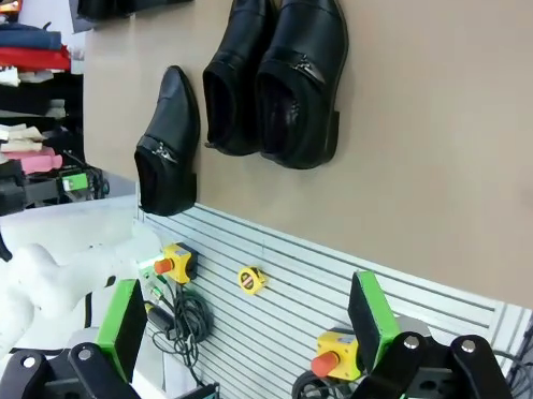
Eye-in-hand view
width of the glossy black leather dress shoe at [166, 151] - 104 mm
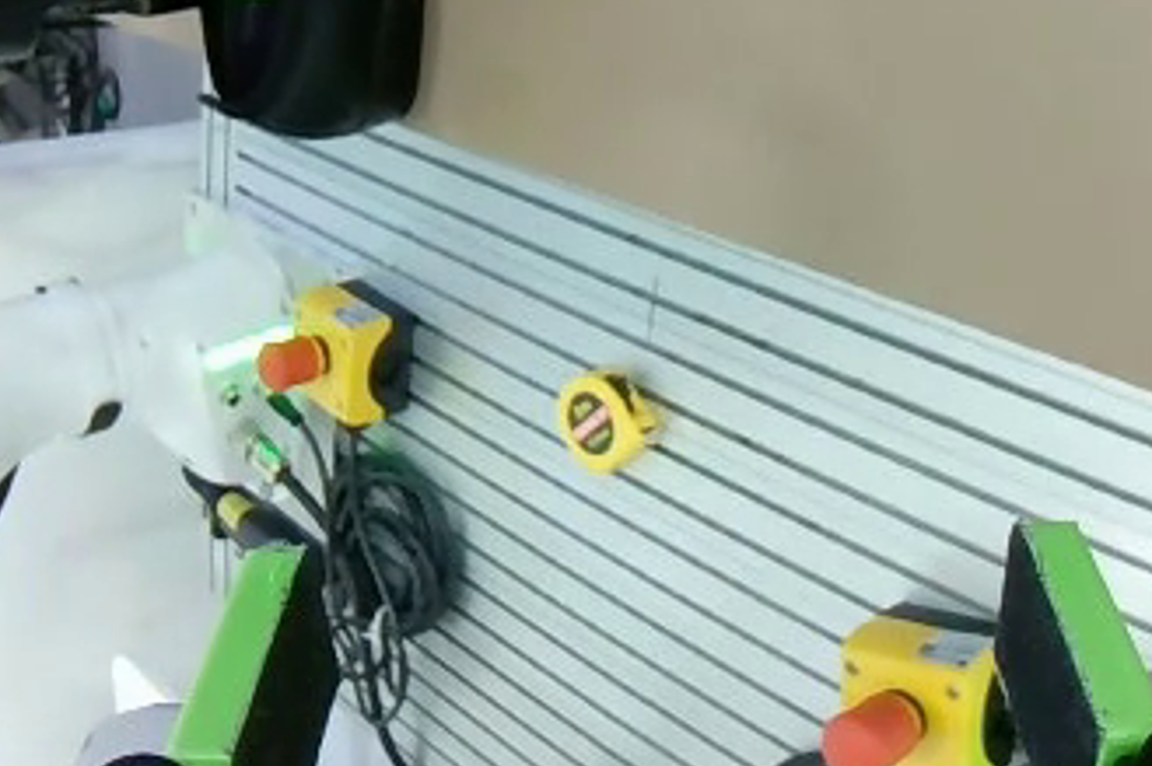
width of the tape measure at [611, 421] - 59 mm
